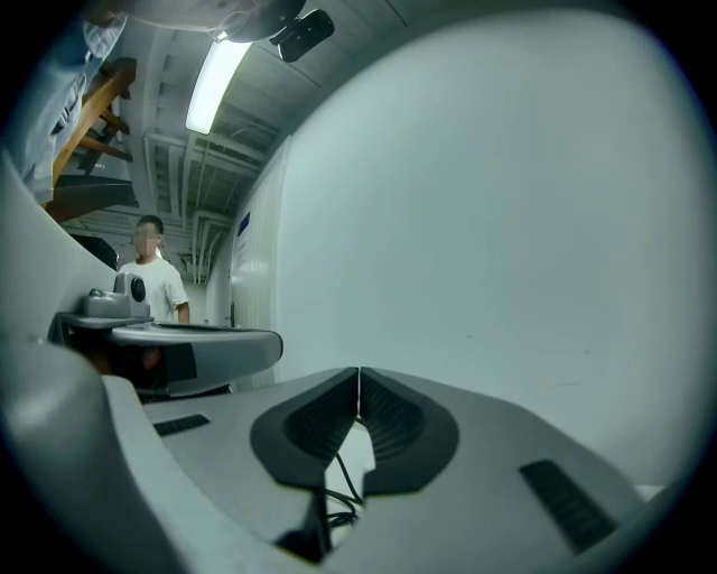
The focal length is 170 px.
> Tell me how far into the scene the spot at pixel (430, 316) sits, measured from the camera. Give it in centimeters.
roughly 25.4 centimeters
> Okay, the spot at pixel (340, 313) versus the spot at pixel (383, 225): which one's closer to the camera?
the spot at pixel (383, 225)
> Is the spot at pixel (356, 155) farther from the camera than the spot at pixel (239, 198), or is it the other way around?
the spot at pixel (239, 198)
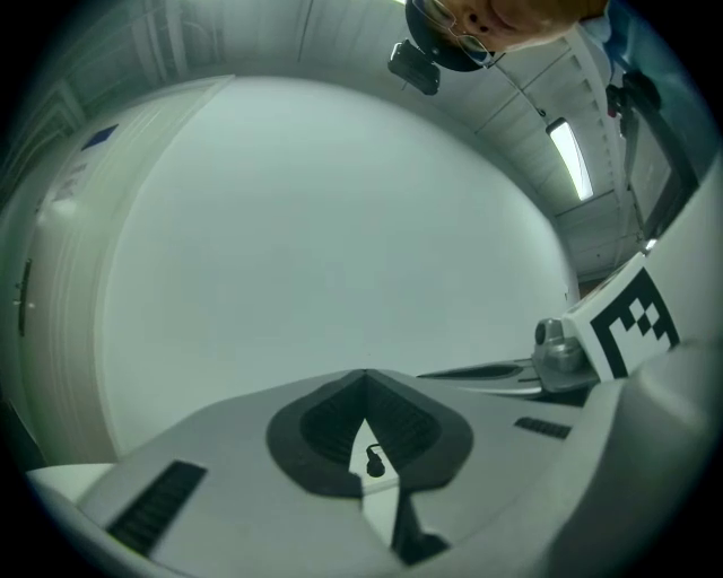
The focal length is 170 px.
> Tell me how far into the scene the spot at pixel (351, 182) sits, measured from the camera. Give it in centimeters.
roughly 36.9 centimeters
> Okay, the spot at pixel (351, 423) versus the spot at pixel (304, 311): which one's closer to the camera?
the spot at pixel (351, 423)
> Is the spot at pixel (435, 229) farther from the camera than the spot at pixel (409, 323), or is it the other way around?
the spot at pixel (435, 229)
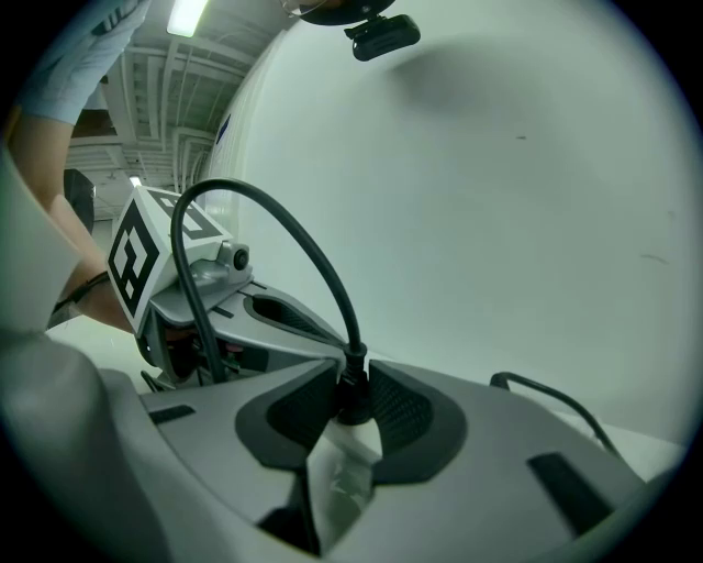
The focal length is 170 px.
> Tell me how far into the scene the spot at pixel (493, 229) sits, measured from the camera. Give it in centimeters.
roughly 11.6 centimeters
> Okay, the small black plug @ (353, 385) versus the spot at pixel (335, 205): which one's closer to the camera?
the small black plug @ (353, 385)
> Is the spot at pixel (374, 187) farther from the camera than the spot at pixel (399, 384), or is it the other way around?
the spot at pixel (374, 187)
